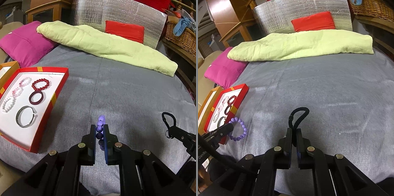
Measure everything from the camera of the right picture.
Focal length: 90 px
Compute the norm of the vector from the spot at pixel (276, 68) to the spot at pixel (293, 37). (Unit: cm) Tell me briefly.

I get 21.1 cm.

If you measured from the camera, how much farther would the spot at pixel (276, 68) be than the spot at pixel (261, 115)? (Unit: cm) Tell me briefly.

Roughly 17.5 cm farther from the camera.

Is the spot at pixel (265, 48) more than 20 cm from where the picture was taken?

Yep

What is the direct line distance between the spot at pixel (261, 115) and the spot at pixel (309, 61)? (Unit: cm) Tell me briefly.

I get 29.6 cm.

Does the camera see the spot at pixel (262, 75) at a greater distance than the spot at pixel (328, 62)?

Yep

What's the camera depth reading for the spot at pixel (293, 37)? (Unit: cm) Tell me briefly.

Maybe 43.5 cm.

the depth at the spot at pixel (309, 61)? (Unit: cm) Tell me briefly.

Around 38.5 cm.

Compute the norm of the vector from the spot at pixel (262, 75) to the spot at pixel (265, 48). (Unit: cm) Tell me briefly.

Straight line: 15.9 cm.

